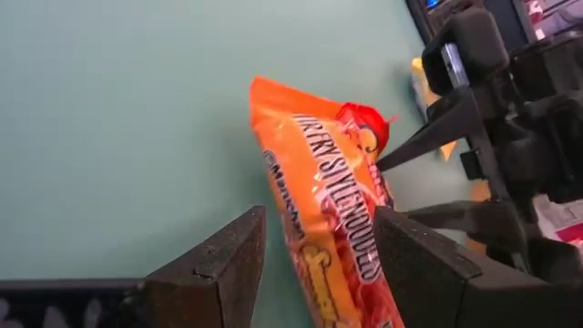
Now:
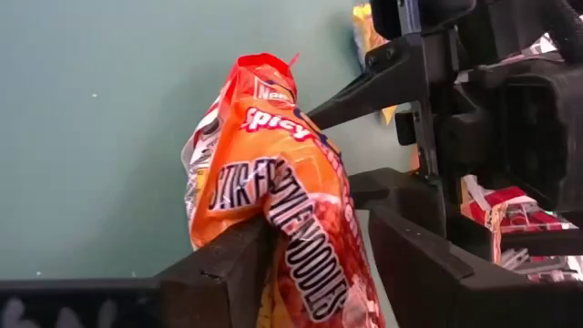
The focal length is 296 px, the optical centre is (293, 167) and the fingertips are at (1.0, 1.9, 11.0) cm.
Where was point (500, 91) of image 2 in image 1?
[547, 118]
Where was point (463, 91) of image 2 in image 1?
[514, 123]
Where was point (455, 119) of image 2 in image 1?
[512, 146]
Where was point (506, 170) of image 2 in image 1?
[571, 180]
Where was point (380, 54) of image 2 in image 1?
[438, 105]
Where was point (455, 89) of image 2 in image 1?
[507, 123]
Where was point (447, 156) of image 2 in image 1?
[513, 178]
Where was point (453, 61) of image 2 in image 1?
[500, 102]
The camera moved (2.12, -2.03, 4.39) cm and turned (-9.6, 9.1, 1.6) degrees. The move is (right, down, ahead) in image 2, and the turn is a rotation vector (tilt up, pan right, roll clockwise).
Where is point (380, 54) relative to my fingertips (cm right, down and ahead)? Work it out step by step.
Same point in image 1: (438, 105)
Lens distortion: small, but the parallax is too slight for a reliable depth
Depth ≈ 13.5 cm
Right of the camera = (x - centre x) × depth / focal length = (380 - 293) × 13.5 / 296 = 4.0 cm
Down from the camera = (y - centre y) × depth / focal length = (54 - 167) × 13.5 / 296 = -5.2 cm
From the fingertips = (right, down, depth) - fingertips = (4.0, -5.2, 13.5) - (1.0, 1.9, 11.0) = (3.0, -7.1, 2.5) cm
Between the fingers? no
